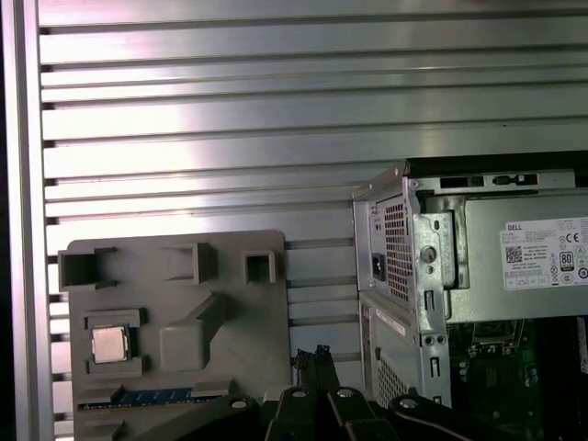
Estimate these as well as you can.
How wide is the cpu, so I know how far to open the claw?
3 cm
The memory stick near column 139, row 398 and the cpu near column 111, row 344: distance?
6 cm
